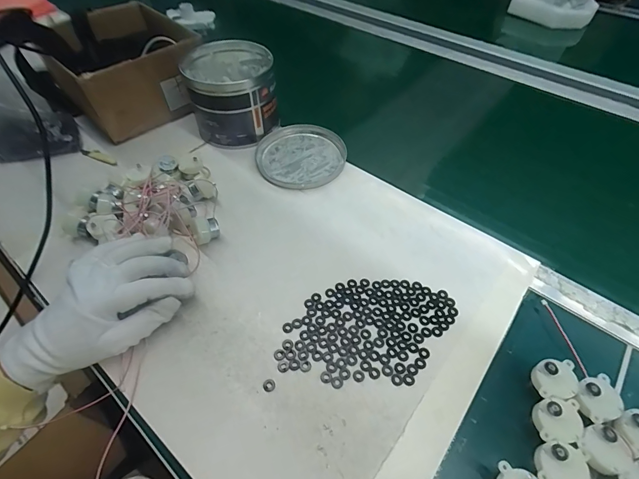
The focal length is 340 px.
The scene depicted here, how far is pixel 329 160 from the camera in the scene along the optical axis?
1.634ft

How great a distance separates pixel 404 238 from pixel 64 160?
1.609 feet

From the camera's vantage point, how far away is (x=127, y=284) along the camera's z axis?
312 millimetres

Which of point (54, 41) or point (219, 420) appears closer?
point (219, 420)

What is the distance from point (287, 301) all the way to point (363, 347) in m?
0.09

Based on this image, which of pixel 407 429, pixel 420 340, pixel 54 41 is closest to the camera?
pixel 407 429

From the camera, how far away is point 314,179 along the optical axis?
47.2 centimetres

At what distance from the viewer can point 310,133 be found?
534 mm

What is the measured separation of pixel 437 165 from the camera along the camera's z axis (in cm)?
50.3

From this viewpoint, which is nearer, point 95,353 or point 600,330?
point 95,353

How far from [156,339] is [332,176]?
0.973 feet

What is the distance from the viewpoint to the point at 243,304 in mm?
360

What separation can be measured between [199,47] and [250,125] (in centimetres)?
13.6

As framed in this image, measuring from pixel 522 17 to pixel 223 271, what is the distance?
3.170ft

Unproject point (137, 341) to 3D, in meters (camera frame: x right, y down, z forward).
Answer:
(-0.167, 0.094, 0.311)

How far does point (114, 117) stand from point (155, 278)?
31.9 centimetres

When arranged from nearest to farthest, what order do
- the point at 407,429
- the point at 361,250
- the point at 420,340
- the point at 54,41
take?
the point at 407,429 → the point at 420,340 → the point at 361,250 → the point at 54,41

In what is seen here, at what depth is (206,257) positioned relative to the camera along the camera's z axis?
15.46 inches

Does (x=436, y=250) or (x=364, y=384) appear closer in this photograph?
(x=364, y=384)

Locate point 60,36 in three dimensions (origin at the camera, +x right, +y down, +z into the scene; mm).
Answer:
(-377, -296, 494)

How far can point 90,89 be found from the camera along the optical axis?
0.45 meters

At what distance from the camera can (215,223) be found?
0.40m

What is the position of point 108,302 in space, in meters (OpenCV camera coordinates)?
(-0.185, 0.055, 0.298)
